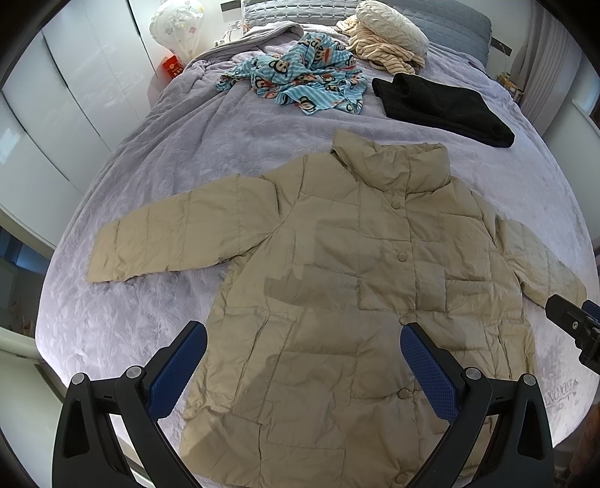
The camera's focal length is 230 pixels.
Q: Which has the larger distance to the camera, the lavender bedspread at pixel (158,158) or the spot at pixel (377,243)?
A: the lavender bedspread at pixel (158,158)
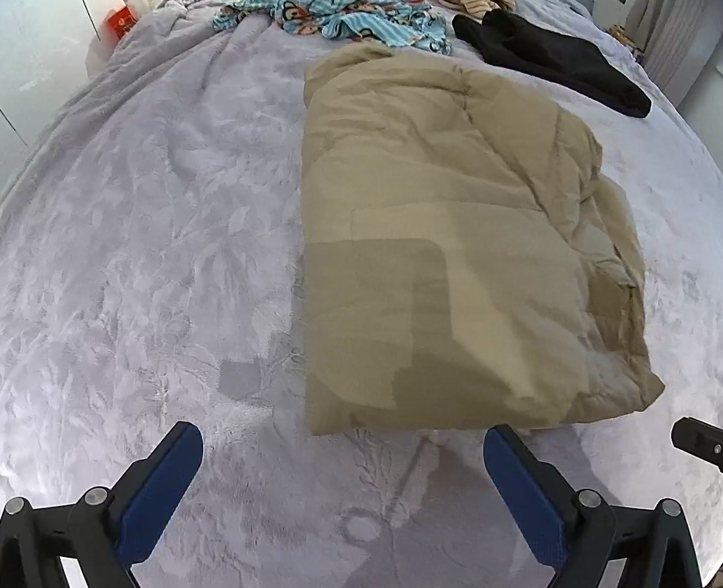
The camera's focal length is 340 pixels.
Q: Which has the larger distance to the camera, the lavender bed cover at pixel (118,227) or the spot at pixel (238,518)?
A: the lavender bed cover at pixel (118,227)
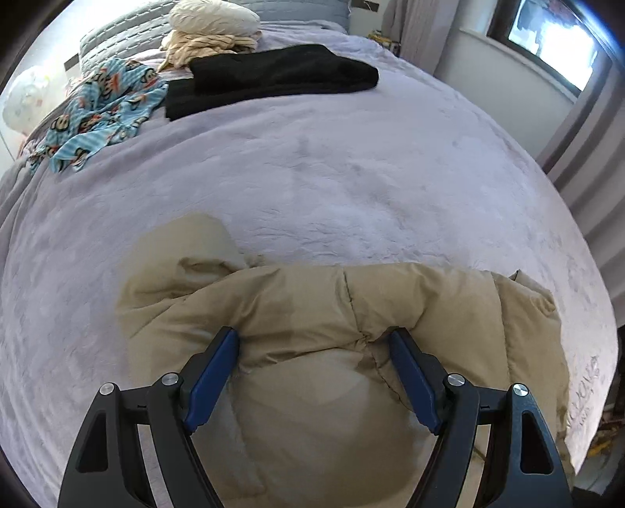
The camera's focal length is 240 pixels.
Q: Which has the larger distance to the camera, the beige puffer jacket at pixel (429,305) or the folded black garment at pixel (273,74)?
A: the folded black garment
